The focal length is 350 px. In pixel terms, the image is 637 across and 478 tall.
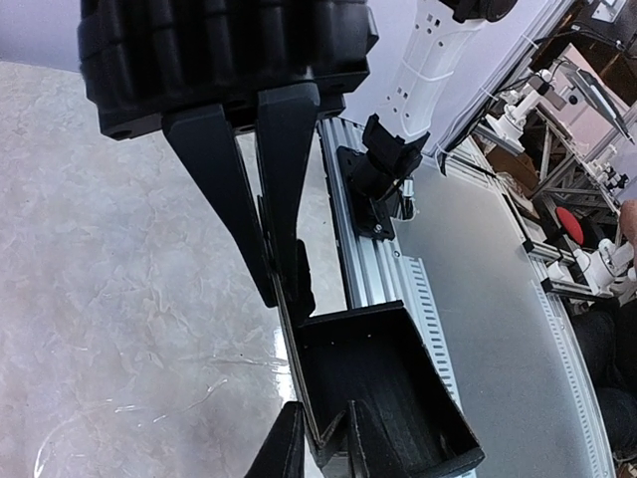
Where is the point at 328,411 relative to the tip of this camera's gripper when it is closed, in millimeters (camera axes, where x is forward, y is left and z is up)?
(108, -5, -56)

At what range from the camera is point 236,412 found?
286mm

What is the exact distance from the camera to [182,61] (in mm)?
78

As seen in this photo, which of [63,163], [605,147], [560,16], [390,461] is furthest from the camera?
[605,147]

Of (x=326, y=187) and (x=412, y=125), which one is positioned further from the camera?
(x=326, y=187)

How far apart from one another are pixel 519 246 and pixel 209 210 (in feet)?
2.27

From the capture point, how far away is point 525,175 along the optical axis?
3008 mm

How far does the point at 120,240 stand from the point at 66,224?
2.66 inches

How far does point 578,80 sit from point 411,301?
2.153 feet

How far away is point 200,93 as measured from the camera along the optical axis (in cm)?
8.8

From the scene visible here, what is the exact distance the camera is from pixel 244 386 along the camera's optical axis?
0.30m

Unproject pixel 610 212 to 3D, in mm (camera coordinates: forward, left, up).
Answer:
(2691, -2933, 274)

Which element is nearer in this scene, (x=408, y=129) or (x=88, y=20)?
(x=88, y=20)

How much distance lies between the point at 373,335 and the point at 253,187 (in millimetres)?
302

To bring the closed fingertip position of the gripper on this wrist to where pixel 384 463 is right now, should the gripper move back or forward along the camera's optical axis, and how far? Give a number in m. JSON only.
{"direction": "back", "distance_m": 0.032}

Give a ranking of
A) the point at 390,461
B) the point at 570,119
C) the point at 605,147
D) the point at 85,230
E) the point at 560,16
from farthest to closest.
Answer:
the point at 570,119, the point at 605,147, the point at 560,16, the point at 85,230, the point at 390,461

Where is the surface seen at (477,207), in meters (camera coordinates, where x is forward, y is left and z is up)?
(0.750, -0.361, 0.074)

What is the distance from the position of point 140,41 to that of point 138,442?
28.9 cm

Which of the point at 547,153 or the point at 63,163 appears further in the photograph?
the point at 547,153

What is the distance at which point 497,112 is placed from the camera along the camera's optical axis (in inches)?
48.43

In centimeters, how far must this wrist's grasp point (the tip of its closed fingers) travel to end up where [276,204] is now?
6.6

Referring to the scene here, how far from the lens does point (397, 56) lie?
0.61 meters

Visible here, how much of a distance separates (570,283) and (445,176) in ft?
1.39

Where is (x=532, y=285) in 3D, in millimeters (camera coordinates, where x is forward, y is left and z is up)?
(665, -464, -99)

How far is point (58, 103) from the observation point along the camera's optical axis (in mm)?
397

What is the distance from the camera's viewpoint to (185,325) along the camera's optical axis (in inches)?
12.42

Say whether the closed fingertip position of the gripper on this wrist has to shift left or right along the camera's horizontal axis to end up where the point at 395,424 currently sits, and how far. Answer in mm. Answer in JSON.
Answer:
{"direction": "right", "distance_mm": 46}
